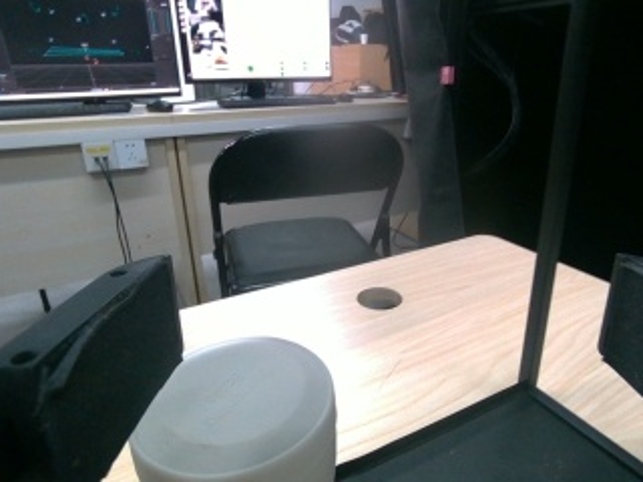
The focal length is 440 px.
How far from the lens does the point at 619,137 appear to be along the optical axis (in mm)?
1165

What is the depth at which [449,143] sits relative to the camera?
1.572 m

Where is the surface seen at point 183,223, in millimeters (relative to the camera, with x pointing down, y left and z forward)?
(-61, 486, 1578)

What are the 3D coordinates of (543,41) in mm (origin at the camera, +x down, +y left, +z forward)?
(-649, -720, 1373)

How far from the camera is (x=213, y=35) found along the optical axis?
5.575 ft

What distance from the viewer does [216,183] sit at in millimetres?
1011

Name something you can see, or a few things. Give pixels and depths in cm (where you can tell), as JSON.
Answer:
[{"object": "black rack post", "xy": [551, 189]}, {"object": "wooden table", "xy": [431, 340], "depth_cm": 43.2}, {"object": "white-lidded jar", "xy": [236, 408]}]

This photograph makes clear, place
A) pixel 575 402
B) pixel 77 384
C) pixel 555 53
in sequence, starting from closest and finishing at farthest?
pixel 77 384 → pixel 575 402 → pixel 555 53

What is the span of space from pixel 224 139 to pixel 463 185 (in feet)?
3.036

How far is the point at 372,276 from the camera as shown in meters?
0.567

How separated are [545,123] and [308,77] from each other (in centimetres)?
98.7

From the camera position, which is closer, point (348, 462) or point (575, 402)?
point (348, 462)

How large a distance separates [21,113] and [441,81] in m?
1.386

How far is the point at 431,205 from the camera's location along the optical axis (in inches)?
64.53

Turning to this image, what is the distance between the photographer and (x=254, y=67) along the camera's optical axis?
1.796m

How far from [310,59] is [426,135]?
0.657 meters

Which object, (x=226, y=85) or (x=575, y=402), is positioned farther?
(x=226, y=85)

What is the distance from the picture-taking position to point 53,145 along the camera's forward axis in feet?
4.344
